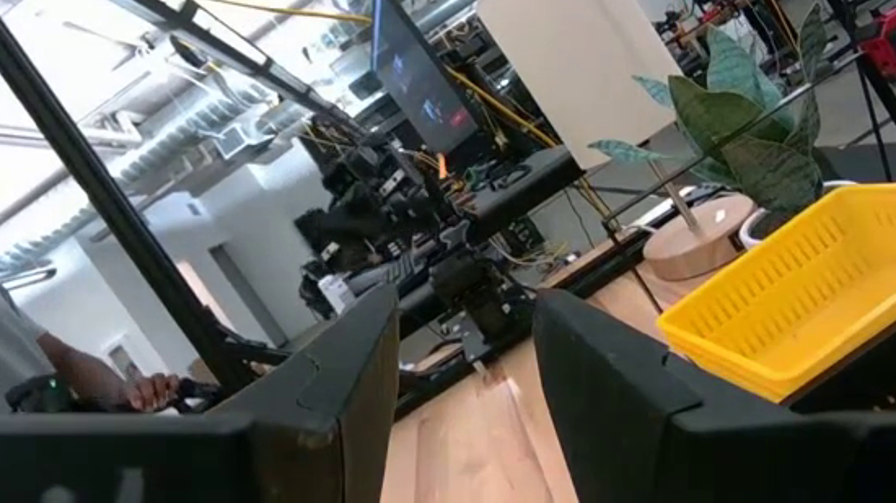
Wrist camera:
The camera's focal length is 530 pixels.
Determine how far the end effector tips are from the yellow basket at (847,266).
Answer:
around 33.8 centimetres
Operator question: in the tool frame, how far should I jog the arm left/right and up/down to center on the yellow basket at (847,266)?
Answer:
25.6 centimetres to the right; 9.1 centimetres down
